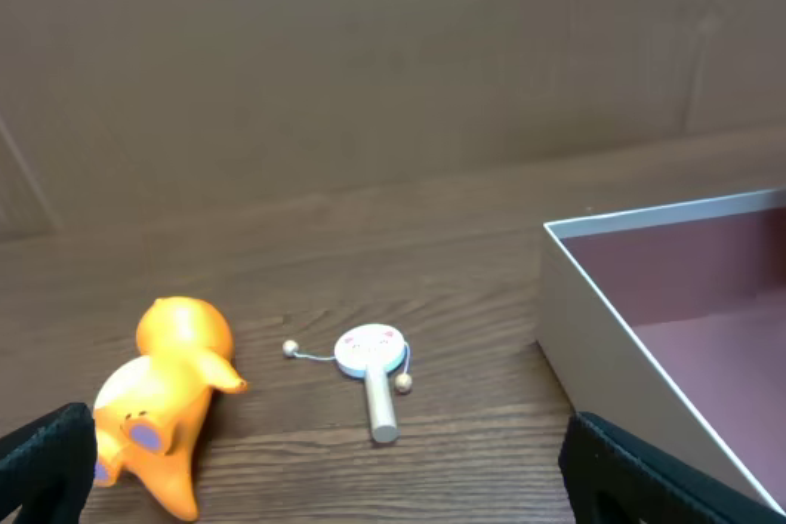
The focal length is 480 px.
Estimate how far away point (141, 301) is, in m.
0.47
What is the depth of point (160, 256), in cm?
54.2
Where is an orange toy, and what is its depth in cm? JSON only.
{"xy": [154, 397], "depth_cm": 24.7}
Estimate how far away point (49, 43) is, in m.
0.52
